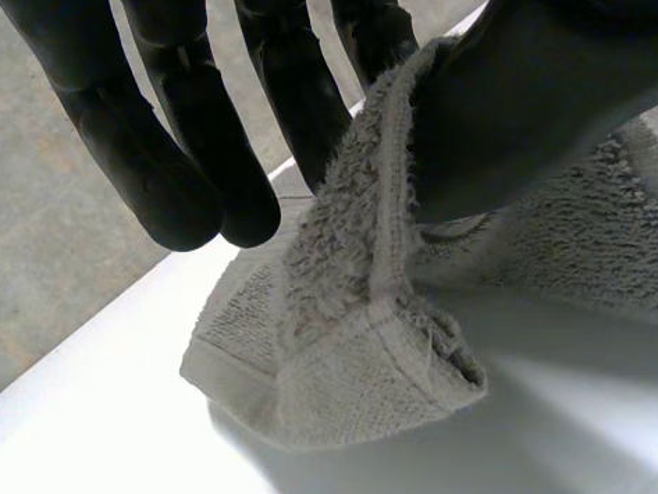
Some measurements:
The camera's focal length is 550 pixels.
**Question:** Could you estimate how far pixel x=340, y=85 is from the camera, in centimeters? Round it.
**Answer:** 65 centimeters or so.

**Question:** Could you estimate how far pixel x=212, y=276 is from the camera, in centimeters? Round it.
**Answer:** 47 centimeters or so.

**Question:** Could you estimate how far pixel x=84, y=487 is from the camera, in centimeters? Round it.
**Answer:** 31 centimeters or so.

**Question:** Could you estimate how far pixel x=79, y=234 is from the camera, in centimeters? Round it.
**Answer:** 58 centimeters or so.

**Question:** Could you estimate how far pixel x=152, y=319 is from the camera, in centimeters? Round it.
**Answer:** 47 centimeters or so.

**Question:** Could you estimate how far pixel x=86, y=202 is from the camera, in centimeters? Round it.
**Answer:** 58 centimeters or so.

